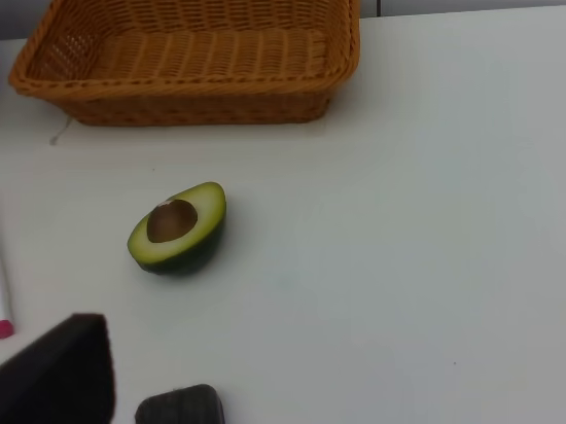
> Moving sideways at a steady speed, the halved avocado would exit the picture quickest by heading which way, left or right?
Left.
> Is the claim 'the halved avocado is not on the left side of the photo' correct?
No.
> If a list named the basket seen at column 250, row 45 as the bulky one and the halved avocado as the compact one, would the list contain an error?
No.
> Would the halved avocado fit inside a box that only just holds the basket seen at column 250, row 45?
Yes.
